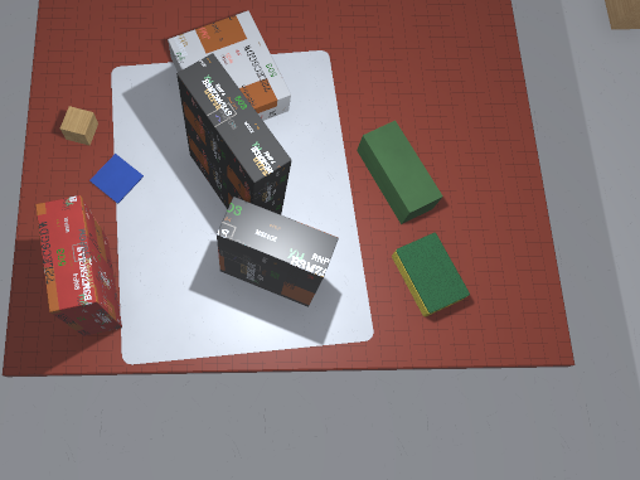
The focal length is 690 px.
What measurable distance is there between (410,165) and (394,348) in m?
0.29

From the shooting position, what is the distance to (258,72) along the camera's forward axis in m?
1.15

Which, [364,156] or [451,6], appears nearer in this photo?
[364,156]

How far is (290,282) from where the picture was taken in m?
1.01

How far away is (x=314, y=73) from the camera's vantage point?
1232mm

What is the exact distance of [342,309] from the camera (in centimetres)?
111.9

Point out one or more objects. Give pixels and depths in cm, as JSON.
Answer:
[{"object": "box", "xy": [231, 139], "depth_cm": 87.8}, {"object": "sponge", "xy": [430, 274], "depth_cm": 111.1}, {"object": "tile", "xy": [116, 178], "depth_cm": 113.0}, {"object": "block", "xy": [398, 171], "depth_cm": 112.8}]

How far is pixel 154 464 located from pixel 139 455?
4.0cm

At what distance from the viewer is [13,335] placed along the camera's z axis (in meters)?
1.05

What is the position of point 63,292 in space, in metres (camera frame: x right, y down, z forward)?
(-0.330, 0.069, 0.866)

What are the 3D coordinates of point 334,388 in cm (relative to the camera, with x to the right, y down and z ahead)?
(3.2, 35.3, 168.4)

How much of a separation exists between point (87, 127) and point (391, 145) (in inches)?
19.85

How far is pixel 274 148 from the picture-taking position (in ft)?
2.89

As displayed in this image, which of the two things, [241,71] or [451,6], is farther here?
[451,6]

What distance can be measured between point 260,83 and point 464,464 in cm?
103.2

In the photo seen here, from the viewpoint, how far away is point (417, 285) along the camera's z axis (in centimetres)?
110.4

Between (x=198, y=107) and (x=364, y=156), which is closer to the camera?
(x=198, y=107)

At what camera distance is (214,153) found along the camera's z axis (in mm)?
972
